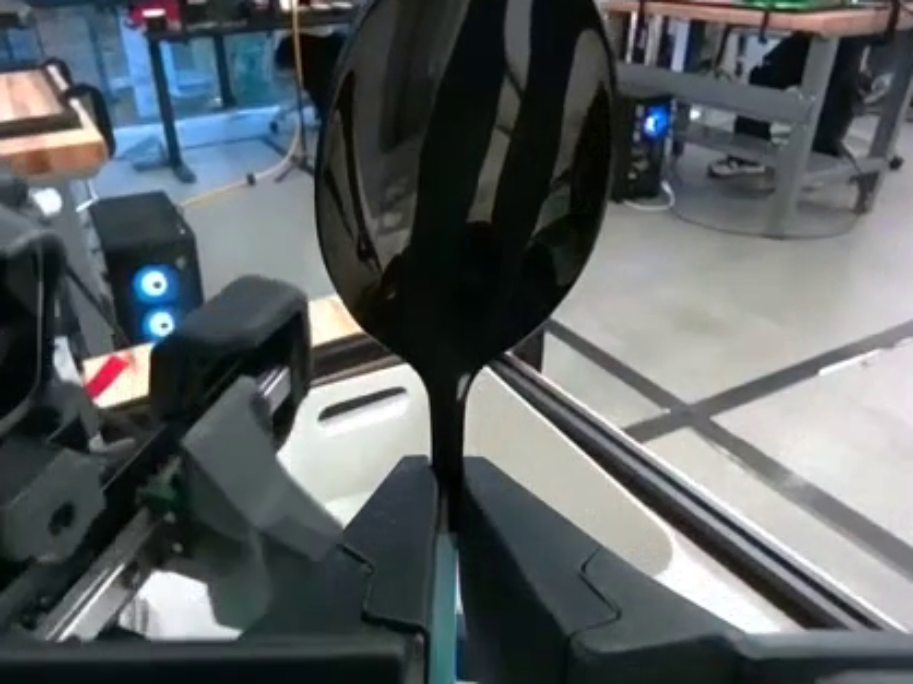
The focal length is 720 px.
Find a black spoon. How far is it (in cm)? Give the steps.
Location: (461, 169)
Edge pixels: (317, 229), (599, 229)
Size in the image = 599 − 317 = 282 px
True size ≈ 3.5 cm
Distance = focal length × true size / size in the image = 720 × 3.5 / 282 = 8.9 cm
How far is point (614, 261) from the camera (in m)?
2.710
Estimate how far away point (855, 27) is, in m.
2.396
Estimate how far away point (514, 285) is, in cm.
9.0
